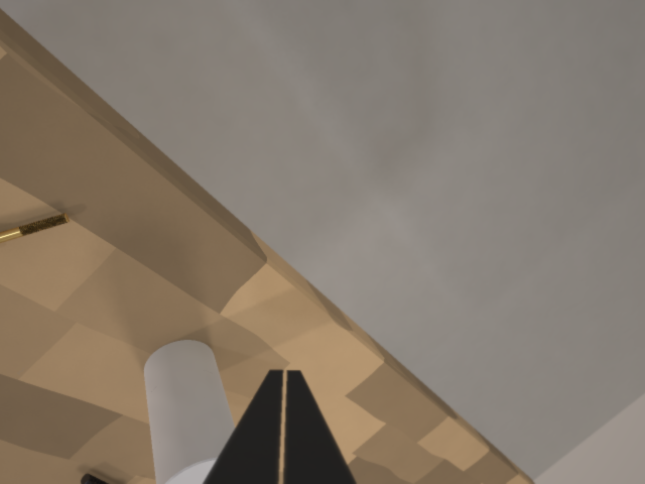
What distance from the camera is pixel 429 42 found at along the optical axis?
121.5cm

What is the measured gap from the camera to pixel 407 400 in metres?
0.342

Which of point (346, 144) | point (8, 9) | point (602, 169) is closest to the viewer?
point (8, 9)

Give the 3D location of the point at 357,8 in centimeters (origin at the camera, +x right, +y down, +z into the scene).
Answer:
(8.6, -58.7, 108.1)

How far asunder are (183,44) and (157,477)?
3.252ft

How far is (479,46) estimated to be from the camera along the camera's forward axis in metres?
1.289

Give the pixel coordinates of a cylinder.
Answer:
[185,411]

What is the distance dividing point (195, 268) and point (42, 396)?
9.6 centimetres

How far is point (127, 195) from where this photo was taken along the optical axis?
166mm

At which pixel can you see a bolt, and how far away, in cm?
(17,232), 15.2 cm

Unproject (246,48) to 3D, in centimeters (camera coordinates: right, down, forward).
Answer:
(-18.3, -46.4, 102.0)

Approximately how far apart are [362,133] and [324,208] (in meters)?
0.257

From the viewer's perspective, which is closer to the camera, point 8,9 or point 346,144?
point 8,9

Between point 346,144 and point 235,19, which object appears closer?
point 235,19

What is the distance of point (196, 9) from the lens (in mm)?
934

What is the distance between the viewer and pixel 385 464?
38.6 cm

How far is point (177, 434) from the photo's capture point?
0.173 metres

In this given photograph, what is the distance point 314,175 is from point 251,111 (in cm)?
28.1

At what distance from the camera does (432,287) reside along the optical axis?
5.948 feet
